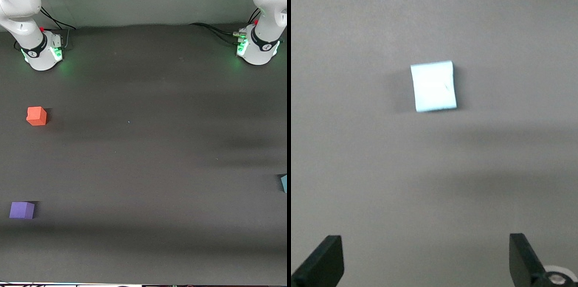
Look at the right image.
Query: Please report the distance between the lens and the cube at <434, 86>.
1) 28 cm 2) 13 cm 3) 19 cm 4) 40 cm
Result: 4
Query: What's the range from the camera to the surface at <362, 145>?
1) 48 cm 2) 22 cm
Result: 1
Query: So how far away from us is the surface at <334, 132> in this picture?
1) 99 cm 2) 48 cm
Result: 2
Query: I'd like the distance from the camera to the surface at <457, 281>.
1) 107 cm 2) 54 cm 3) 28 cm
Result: 2
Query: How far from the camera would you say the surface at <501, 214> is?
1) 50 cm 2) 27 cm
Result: 1
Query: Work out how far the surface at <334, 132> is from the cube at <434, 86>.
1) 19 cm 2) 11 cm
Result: 1
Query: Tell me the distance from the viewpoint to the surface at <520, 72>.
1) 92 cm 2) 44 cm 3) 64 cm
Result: 2
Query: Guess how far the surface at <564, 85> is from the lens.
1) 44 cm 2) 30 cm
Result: 1
